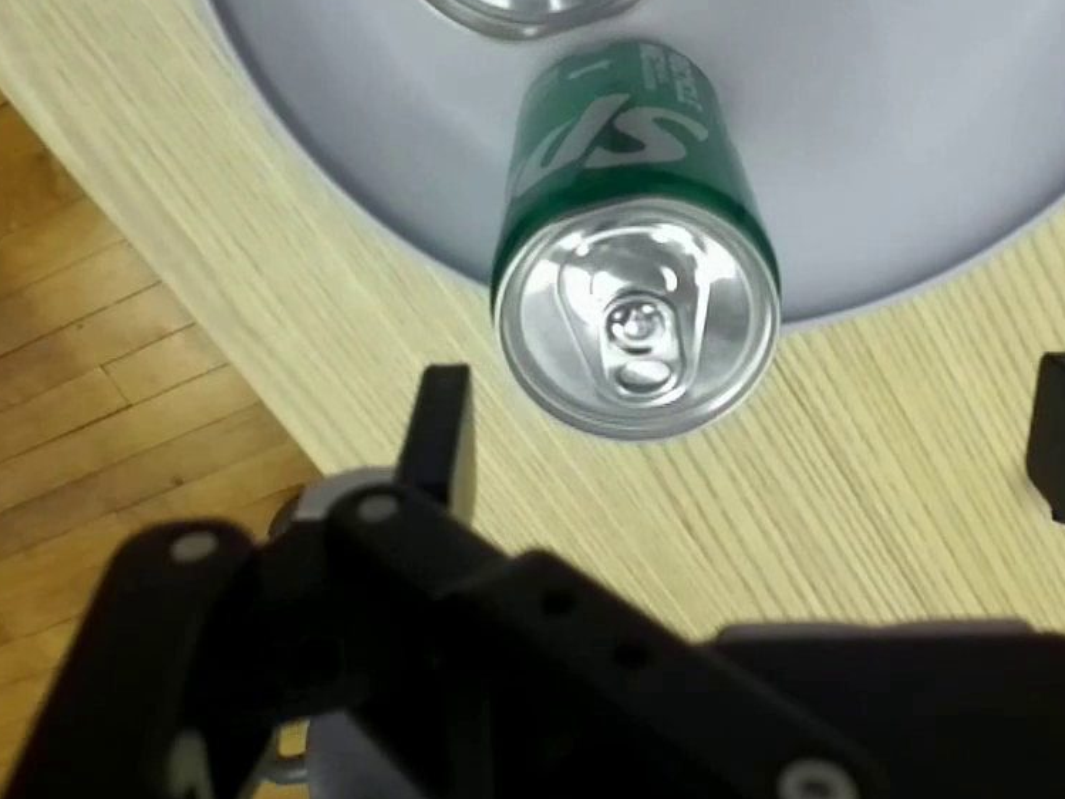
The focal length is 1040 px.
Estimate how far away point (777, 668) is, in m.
0.089
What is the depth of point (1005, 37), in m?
0.271
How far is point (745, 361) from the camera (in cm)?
19.9
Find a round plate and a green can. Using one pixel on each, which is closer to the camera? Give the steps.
Round plate: pixel (937, 0), depth ≈ 26.8 cm
Green can: pixel (634, 267), depth ≈ 19.0 cm
Depths: 19.0 < 26.8
Closer: green can
